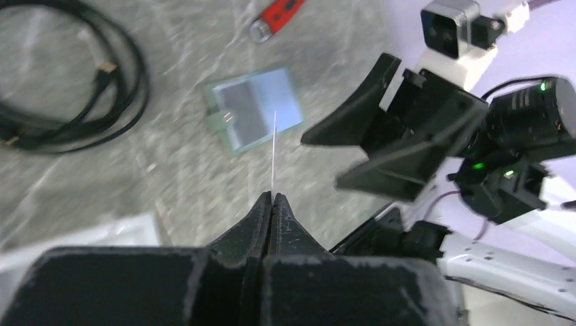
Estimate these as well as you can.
range offset the point at (x=284, y=59) behind the point at (x=77, y=64) = 17.5 centimeters
viewer distance to the point at (x=140, y=84) = 35.4 centimeters
sensor-to-point at (x=218, y=161) distance = 41.5 centimeters
spatial distance the point at (x=98, y=202) to the point at (x=64, y=299) = 35.1 centimeters
extra camera distance the point at (x=98, y=202) compared to the point at (x=64, y=299) = 29.5 centimeters
the point at (x=119, y=80) observed depth = 33.6 centimeters
